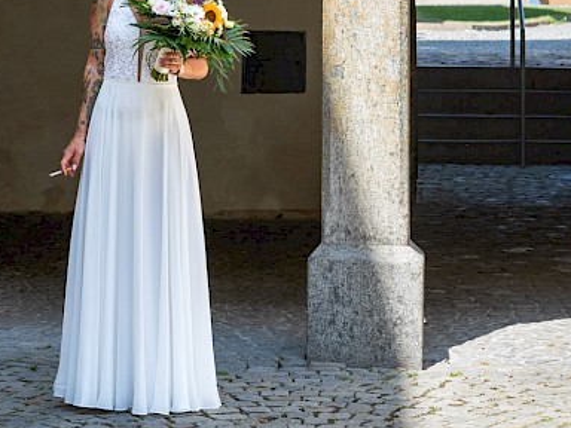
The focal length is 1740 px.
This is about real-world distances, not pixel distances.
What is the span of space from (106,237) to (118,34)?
0.79m

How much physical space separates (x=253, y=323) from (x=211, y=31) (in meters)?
2.73

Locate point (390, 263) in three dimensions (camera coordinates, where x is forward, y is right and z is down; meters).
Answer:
(7.70, 0.46, 0.22)

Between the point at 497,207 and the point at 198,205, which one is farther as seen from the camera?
the point at 497,207

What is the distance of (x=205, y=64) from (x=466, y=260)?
4.97 meters

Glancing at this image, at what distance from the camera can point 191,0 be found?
21.3ft

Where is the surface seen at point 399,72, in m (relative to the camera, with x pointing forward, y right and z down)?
(7.64, 0.50, -0.62)

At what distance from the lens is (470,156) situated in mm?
18281

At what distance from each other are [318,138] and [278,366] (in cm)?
563

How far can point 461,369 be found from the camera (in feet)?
25.6

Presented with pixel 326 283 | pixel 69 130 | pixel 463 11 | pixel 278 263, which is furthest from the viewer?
pixel 463 11

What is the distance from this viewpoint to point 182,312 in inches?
264

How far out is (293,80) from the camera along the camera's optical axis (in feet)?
43.1

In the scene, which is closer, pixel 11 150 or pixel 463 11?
pixel 11 150

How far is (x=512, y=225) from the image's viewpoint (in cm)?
1313

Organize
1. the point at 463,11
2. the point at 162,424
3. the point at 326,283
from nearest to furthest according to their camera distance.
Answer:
the point at 162,424 → the point at 326,283 → the point at 463,11

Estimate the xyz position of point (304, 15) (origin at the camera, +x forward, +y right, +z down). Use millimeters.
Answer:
(13078, 141, -1493)

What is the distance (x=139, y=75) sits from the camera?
264 inches

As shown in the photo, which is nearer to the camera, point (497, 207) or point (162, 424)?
point (162, 424)

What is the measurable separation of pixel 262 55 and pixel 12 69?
74.4 inches

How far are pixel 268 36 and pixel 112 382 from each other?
6.75 meters

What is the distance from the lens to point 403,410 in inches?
271

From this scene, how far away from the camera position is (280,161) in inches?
519
